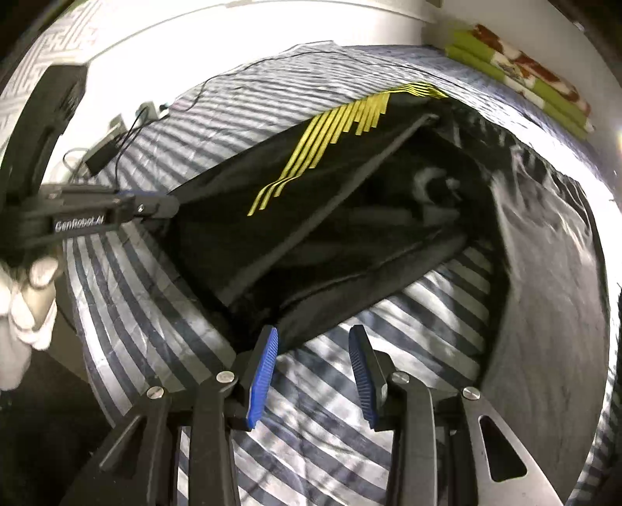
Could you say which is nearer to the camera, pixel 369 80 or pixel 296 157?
pixel 296 157

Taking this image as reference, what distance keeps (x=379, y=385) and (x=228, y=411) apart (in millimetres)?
51

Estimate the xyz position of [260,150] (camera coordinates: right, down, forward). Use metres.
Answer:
(-0.052, -0.110, 0.211)

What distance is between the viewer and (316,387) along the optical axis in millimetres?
139

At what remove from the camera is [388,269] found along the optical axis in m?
0.167

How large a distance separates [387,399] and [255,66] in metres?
0.681

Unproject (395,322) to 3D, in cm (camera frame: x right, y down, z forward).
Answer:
(5.7, 4.1, 15.7)

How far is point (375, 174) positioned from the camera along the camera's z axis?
19.8cm

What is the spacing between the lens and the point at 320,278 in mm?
161

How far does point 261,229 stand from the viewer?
0.177 m

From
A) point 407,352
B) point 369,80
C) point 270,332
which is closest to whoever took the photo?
point 270,332

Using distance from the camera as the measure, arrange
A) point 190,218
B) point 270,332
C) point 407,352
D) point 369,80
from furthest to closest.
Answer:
point 369,80
point 190,218
point 407,352
point 270,332

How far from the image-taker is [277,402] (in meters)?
0.136

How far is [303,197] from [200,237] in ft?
0.294

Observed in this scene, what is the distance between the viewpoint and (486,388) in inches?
4.60

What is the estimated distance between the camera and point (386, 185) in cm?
19.3

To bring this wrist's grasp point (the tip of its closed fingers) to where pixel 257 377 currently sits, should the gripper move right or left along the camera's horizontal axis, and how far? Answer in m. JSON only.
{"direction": "left", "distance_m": 0.021}

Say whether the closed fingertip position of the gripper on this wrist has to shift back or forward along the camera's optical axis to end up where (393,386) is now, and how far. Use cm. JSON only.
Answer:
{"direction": "back", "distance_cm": 5.7}

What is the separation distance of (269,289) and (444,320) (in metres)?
0.129

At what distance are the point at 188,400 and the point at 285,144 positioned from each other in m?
0.223

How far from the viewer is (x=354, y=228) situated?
0.587 feet

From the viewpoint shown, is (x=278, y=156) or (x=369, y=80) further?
(x=369, y=80)

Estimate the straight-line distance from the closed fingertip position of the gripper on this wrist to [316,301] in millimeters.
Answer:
30

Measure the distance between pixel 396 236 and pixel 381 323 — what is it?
0.220ft

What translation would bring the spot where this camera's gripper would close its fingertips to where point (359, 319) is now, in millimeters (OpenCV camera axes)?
(31, 2, 29)

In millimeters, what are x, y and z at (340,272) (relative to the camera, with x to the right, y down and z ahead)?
(19, 6, 163)

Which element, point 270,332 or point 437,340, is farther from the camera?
point 437,340
